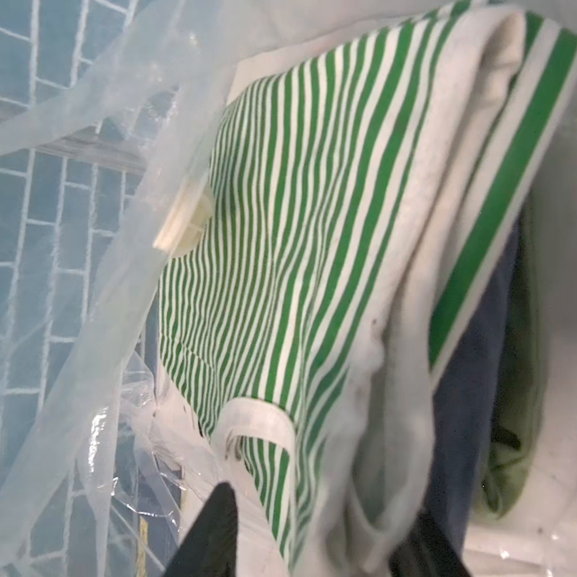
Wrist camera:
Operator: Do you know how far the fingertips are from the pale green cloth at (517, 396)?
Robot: approx 3.1 in
